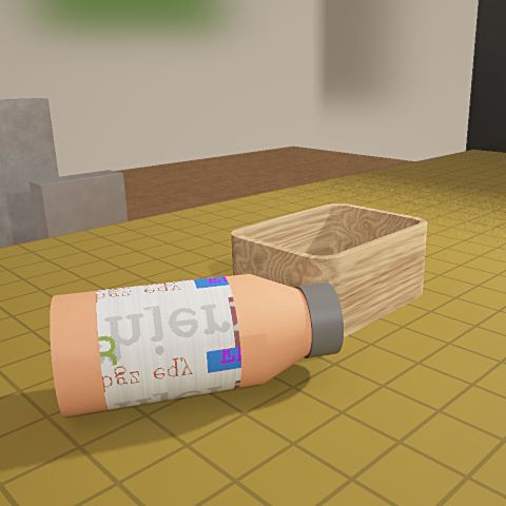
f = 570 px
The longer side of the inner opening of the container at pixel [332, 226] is 8.6 cm.
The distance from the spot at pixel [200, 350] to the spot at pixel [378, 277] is 11.2 cm.
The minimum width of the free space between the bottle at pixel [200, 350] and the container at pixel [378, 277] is 0.6 cm.
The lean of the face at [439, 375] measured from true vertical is 90°.
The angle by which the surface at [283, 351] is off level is 85°.
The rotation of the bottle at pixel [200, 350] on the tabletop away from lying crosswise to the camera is 13°.
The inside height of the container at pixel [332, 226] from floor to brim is 3.8 cm.
